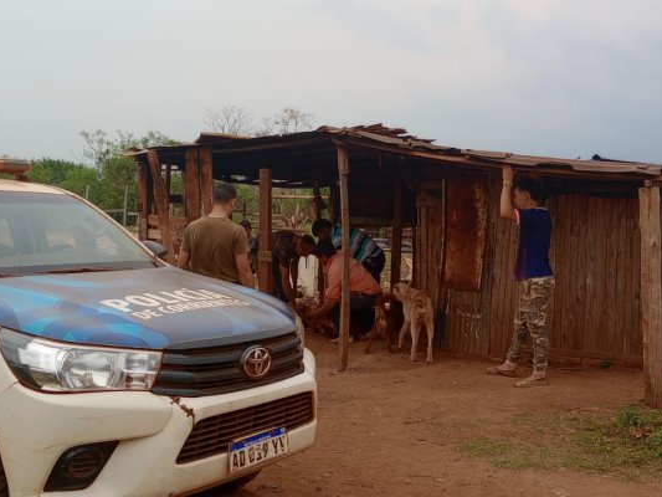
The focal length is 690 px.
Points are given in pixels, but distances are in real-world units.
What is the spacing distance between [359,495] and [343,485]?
0.19 meters

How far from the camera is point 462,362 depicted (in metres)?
8.50

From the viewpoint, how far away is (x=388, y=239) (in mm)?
19063

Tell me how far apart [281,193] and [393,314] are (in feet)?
51.0

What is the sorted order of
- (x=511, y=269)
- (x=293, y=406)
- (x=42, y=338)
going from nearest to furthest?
(x=42, y=338) < (x=293, y=406) < (x=511, y=269)

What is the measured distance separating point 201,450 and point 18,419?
0.74 metres

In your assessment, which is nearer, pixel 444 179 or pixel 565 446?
pixel 565 446

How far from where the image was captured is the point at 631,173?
6.35 meters

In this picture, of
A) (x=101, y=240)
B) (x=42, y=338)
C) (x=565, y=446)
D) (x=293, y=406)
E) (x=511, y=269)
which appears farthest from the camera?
(x=511, y=269)

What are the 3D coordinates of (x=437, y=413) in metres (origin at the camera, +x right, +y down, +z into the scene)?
(0.98, 1.51, 6.36)

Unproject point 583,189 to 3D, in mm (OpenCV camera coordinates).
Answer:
(2966, -694, 8092)

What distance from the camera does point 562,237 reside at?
8.26 metres

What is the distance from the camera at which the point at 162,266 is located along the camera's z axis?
426 centimetres

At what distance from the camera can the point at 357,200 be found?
11.6 m

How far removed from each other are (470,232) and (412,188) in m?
1.41

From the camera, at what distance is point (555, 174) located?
7.19 metres

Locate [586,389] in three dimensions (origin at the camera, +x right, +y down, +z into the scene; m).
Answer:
(2.63, 1.45, 7.07)

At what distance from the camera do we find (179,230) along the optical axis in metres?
10.9

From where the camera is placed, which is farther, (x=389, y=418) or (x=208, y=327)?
(x=389, y=418)

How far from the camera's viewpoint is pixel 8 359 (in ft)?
9.06

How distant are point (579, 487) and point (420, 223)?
216 inches

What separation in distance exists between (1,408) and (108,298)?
664 mm

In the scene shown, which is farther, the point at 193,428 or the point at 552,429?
the point at 552,429
